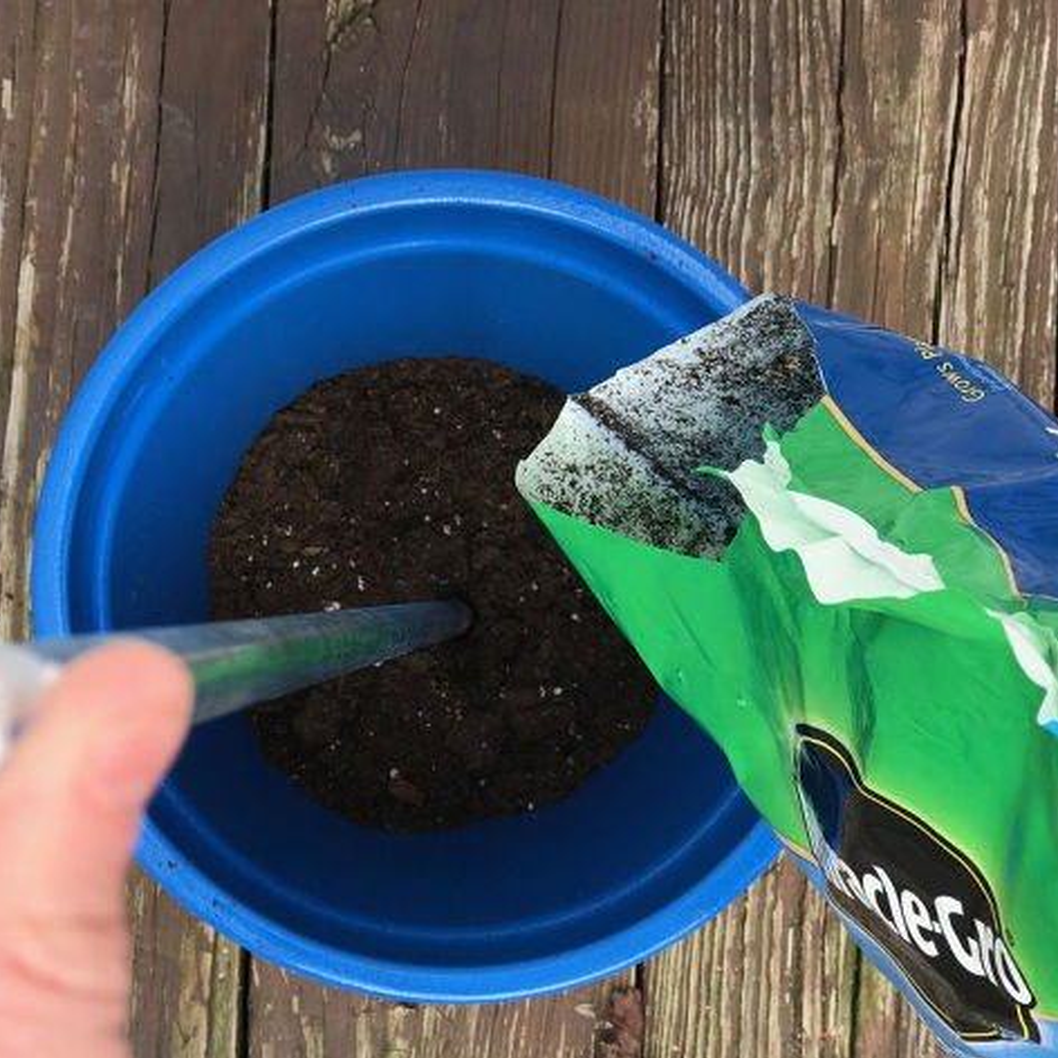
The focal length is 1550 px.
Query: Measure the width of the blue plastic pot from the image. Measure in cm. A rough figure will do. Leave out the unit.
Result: 26
